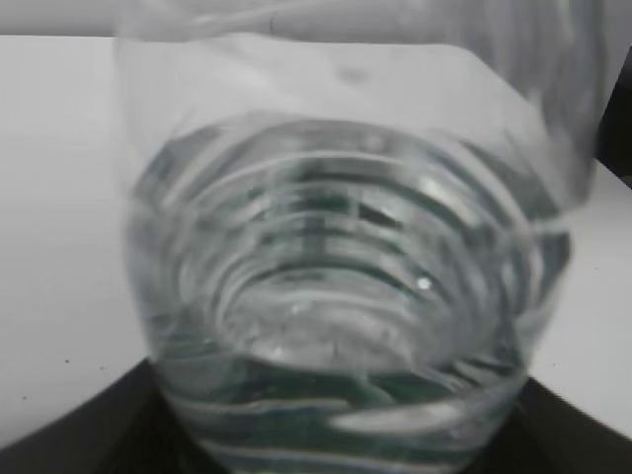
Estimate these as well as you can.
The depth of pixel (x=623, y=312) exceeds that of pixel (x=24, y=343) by 3 cm.
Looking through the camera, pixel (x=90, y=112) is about 33 cm away.
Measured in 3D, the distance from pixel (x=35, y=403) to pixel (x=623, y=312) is 22 cm.
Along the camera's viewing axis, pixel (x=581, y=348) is 18 cm out.
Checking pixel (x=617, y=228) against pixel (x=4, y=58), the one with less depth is pixel (x=617, y=228).
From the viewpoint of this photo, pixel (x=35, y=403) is 15 cm away.
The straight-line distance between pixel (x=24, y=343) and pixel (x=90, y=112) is 21 cm.
